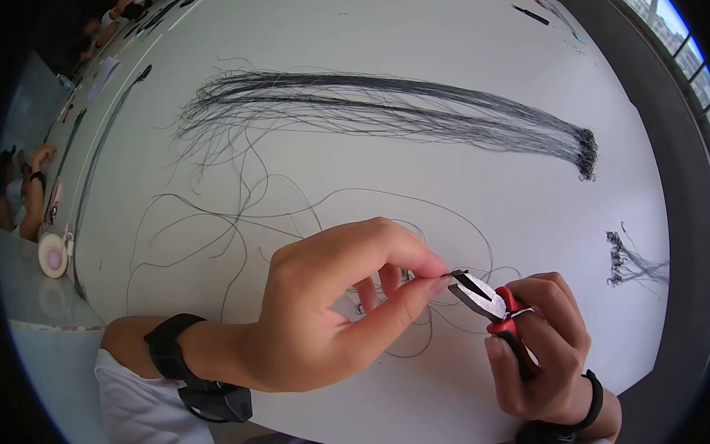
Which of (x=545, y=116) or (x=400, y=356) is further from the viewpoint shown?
(x=545, y=116)

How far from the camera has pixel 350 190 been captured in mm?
197

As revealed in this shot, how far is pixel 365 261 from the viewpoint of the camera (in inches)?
3.54

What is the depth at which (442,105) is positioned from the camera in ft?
0.689

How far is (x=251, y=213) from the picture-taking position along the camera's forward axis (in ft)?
0.643

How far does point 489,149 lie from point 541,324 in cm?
16.5

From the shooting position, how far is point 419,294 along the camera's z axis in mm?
103

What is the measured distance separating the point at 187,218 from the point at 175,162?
7.7 cm

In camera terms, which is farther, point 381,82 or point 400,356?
point 381,82

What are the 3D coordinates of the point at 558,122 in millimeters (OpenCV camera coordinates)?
(250, -124, 204)

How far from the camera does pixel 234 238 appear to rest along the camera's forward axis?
192 mm

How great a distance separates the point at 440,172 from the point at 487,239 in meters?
0.070

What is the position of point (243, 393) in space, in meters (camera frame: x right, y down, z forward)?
(-0.091, 0.138, 0.145)

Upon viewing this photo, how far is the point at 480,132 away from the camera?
0.663 ft

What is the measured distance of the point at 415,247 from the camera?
0.097 meters

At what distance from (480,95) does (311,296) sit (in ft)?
0.843

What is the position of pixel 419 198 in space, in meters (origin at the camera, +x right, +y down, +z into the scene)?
(0.053, -0.019, 0.193)

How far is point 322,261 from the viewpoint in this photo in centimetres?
8.8

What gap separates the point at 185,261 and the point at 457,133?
0.282 meters

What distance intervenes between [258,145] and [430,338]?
8.88 inches
